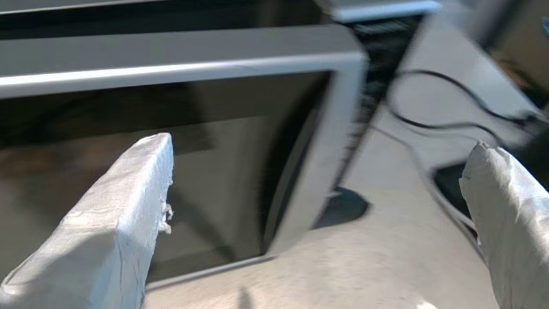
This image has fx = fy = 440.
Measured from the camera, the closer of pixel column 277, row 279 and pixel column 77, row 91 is pixel column 77, row 91.
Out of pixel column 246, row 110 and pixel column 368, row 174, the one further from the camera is pixel column 368, row 174.
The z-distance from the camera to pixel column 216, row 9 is 0.258 m.
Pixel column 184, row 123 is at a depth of 0.246 m.
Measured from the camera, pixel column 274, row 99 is 0.251 m away.
